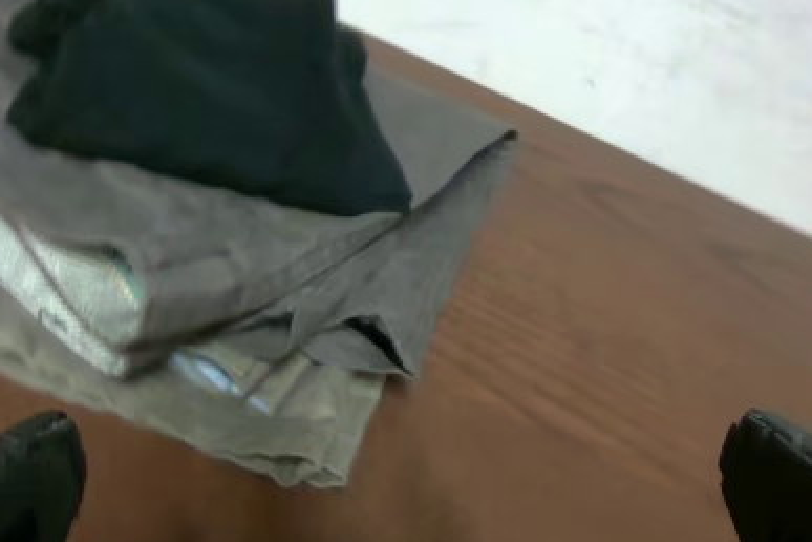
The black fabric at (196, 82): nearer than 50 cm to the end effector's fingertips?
yes

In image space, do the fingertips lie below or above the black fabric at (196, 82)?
below

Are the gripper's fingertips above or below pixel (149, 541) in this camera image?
above

